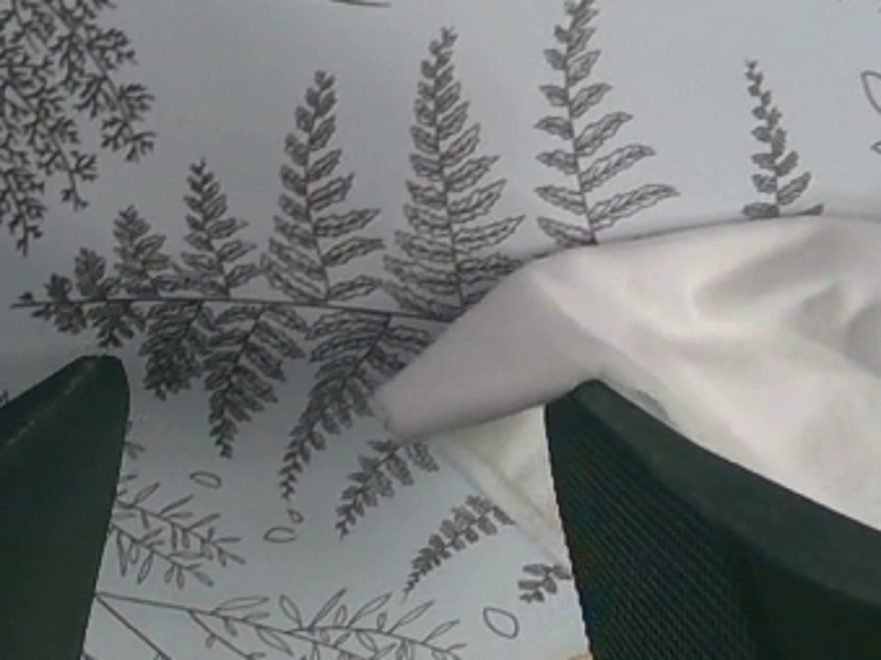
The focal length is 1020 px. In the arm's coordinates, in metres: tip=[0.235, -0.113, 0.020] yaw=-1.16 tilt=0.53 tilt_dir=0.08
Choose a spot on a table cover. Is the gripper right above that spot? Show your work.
Table cover: at (19, 1)
Where the gripper would land: (317, 363)
Offset right in the image ≈ -0.039 m
Offset up in the image ≈ 0.055 m
Image right, in the arm's axes = (cos(yaw), sin(yaw)) = (cos(-1.16), sin(-1.16)) = (0.399, -0.917)
Image up, in the arm's axes = (-sin(yaw), cos(yaw)) = (0.917, 0.399)
Move = offset right × image right + offset up × image up = -0.039 × (0.399, -0.917) + 0.055 × (0.917, 0.399) = (0.035, 0.058) m
Goal = tip + move = (0.235, -0.113) + (0.035, 0.058) = (0.270, -0.055) m
Length of the move = √(0.035² + 0.058²) = 0.068 m
Lined up (within 0.02 m)? 0.068 ≥ 0.02, so no
